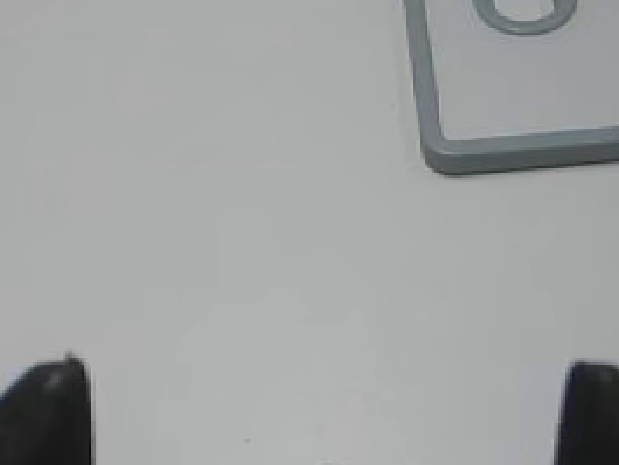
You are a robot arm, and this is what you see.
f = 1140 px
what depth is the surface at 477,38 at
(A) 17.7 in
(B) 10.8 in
(A) 17.7 in
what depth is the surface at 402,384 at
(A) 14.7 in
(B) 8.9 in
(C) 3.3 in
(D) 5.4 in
(A) 14.7 in
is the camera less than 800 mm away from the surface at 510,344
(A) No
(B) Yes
(B) Yes
